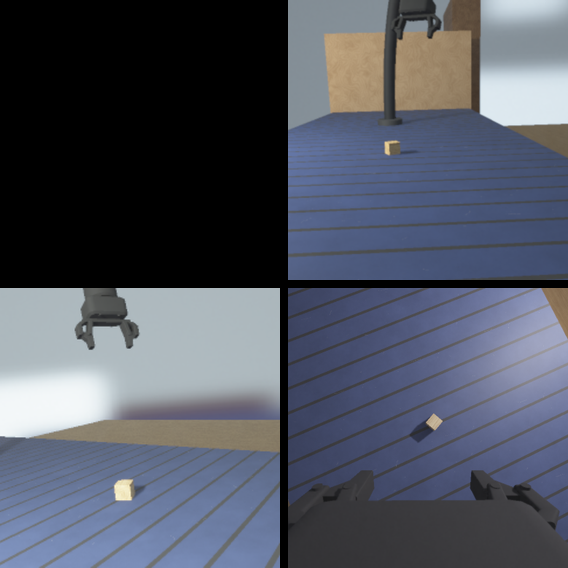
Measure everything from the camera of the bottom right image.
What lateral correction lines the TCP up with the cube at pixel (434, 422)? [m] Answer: right 0.024
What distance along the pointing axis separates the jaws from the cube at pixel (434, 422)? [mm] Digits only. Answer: 227
